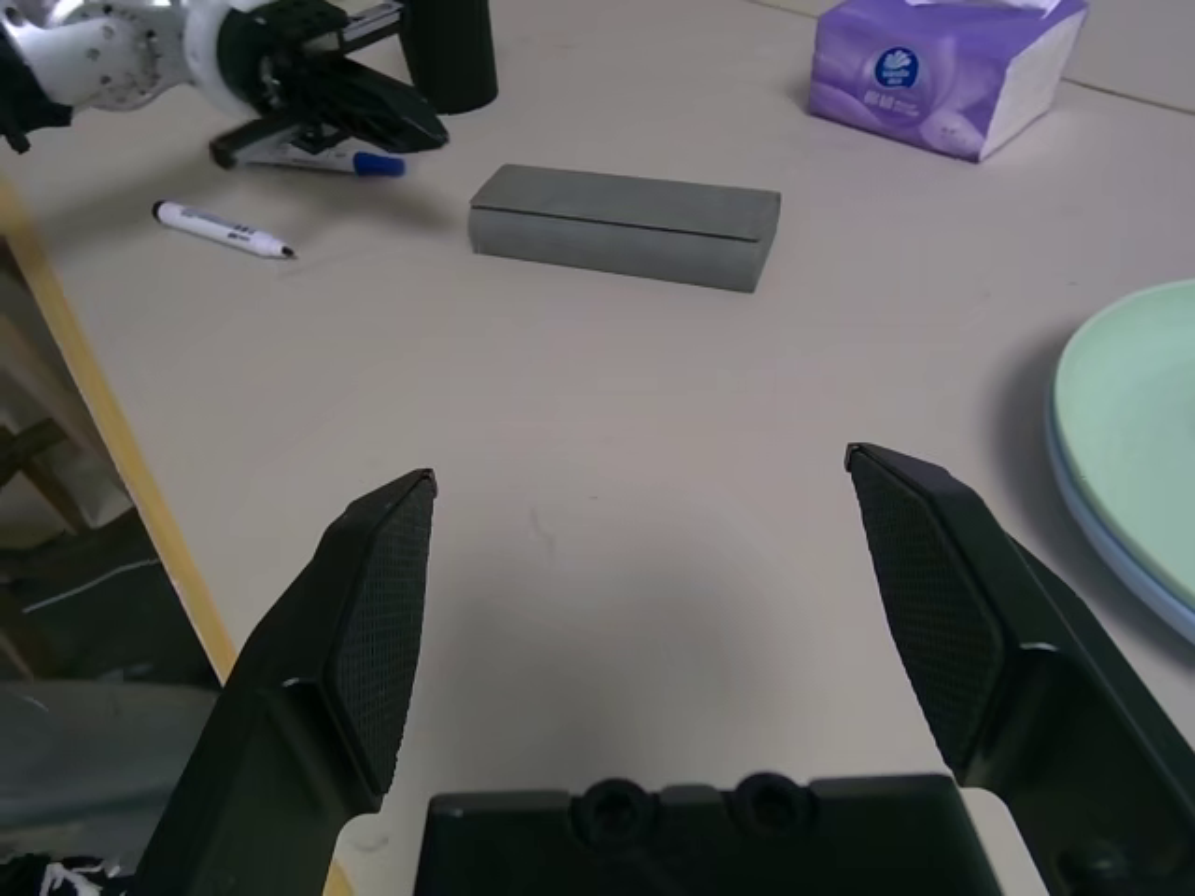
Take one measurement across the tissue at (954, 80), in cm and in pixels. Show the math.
Physical size ≈ 14.5 cm
Edges: (813, 80), (1059, 80)
Apparent size = 1059 - 813 = 246 px
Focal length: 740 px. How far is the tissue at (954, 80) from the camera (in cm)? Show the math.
Distance = focal length * physical size / apparent size = 740 * 14.5 / 246 = 43.6 cm
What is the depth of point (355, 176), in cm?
48.1
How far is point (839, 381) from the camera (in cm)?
31.2
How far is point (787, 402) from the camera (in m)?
0.307
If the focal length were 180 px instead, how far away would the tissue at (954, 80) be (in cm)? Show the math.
Distance = focal length * physical size / apparent size = 180 * 14.5 / 246 = 10.6 cm
